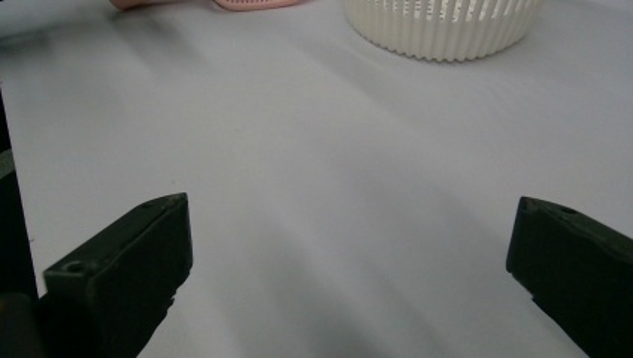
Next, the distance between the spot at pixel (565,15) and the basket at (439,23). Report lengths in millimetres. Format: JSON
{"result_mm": 117}
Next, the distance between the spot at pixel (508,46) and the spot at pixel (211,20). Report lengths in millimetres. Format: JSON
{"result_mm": 256}
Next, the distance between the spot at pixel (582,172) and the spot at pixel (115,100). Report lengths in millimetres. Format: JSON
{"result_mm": 308}
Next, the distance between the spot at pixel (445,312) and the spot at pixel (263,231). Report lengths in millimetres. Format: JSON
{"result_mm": 90}
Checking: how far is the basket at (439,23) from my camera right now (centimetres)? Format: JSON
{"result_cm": 20.3}
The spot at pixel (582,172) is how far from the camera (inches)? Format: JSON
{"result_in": 6.3}
